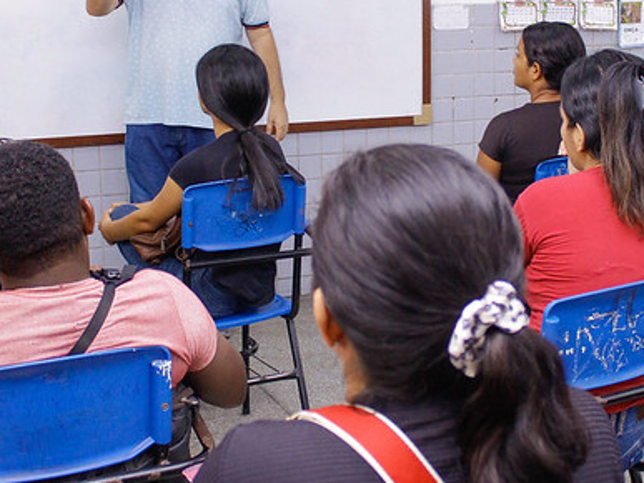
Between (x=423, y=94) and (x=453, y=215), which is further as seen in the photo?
(x=423, y=94)

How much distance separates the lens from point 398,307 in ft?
3.40

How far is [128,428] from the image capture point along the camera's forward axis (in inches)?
72.5

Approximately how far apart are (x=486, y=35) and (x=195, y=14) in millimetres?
1483

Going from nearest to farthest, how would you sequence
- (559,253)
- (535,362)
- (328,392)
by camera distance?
(535,362) < (559,253) < (328,392)

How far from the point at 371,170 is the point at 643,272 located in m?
1.41

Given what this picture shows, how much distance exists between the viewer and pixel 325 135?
4929 millimetres

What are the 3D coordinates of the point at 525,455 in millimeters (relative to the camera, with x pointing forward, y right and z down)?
(1007, 185, 194)

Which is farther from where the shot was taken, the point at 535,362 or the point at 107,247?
the point at 107,247

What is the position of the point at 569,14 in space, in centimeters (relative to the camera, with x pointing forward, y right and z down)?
(524, 119, -109)

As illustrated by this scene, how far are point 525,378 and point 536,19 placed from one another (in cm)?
438

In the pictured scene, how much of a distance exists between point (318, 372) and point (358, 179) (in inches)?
123

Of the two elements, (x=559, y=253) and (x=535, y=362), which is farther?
(x=559, y=253)

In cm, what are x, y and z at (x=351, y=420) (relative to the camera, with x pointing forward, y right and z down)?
(104, 3, 17)

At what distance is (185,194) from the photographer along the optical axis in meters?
3.08

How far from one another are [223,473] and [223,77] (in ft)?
7.39

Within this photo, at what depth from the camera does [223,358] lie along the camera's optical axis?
1.95 meters

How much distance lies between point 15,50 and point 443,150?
3626 millimetres

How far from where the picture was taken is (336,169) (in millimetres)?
1113

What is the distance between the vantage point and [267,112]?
4667 mm

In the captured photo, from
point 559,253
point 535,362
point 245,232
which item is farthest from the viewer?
point 245,232

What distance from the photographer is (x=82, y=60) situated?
450 centimetres

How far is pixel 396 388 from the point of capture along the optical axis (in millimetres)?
1069
